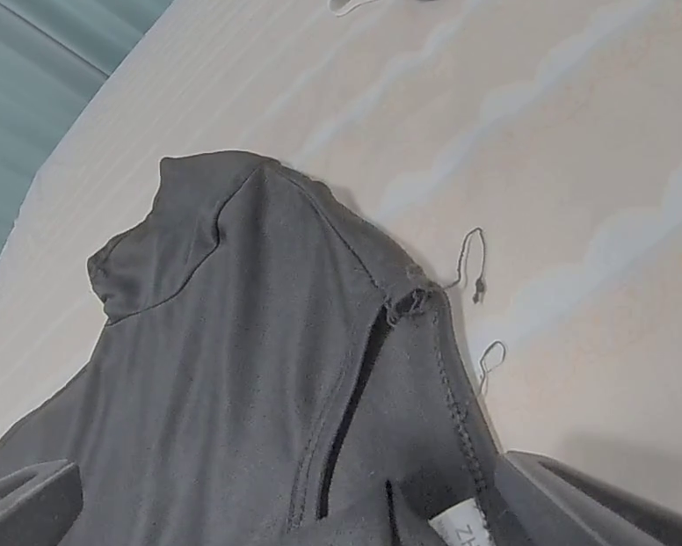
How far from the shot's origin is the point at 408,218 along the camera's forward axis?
0.614 feet

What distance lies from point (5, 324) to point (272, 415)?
28.19 inches

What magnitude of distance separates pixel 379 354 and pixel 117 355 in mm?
206

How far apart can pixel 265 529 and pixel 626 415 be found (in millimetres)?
127

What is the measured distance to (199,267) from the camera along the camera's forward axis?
0.861 ft

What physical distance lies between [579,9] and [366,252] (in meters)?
0.14

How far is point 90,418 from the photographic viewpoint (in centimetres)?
27.7

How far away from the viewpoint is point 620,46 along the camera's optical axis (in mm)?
150

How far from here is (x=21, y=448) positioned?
327 mm

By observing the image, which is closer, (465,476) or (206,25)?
(465,476)

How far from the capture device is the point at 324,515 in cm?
14.8

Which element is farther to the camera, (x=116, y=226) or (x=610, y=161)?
(x=116, y=226)

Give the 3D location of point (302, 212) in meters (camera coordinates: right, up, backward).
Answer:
(-0.018, 0.029, -0.216)

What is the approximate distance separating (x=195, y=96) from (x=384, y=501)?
45.1 cm

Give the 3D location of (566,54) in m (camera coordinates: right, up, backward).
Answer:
(0.094, 0.086, -0.166)

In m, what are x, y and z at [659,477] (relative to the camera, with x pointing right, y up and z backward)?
(0.080, -0.051, -0.097)

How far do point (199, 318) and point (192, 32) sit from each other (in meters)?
0.62

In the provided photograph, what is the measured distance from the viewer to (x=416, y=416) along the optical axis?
0.477ft

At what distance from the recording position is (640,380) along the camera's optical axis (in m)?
0.11

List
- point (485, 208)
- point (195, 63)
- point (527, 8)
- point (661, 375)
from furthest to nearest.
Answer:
point (195, 63), point (527, 8), point (485, 208), point (661, 375)

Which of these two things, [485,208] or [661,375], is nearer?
[661,375]

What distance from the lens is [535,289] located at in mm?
140

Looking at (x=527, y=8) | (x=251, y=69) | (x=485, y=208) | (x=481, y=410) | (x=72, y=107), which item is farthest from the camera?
(x=72, y=107)
